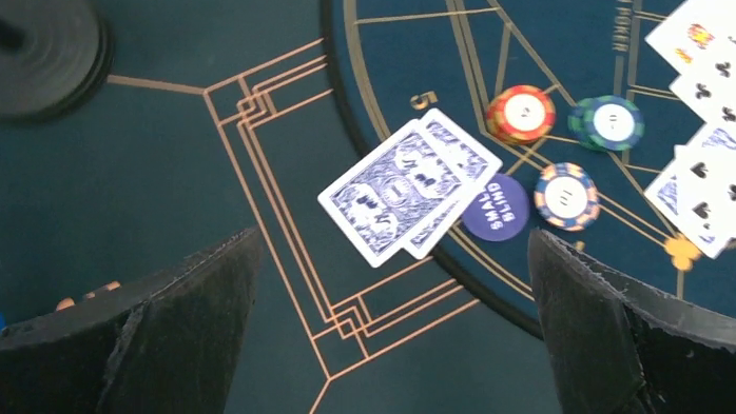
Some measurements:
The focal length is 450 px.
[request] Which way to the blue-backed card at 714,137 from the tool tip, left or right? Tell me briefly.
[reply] Easy: right.
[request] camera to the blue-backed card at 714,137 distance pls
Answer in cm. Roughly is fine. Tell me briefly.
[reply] Looks like 33 cm.
